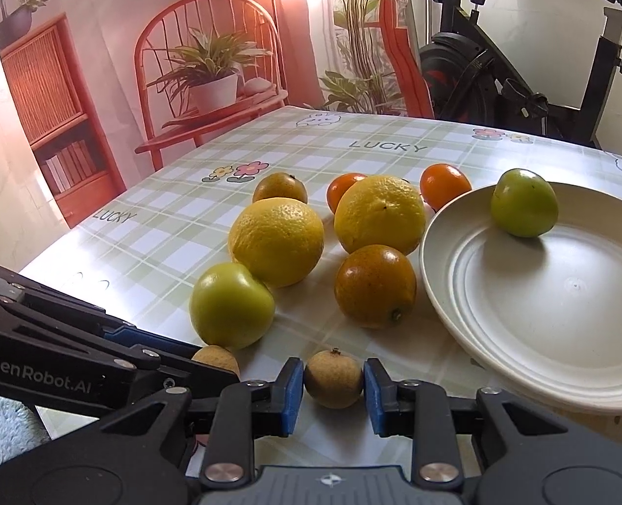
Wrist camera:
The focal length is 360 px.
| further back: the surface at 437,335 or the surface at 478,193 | The surface at 478,193 |
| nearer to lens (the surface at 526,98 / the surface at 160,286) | The surface at 160,286 |
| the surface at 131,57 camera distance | 73.6 centimetres |
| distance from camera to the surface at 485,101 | 102.6 centimetres |
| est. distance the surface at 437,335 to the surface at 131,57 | 92.5 centimetres |
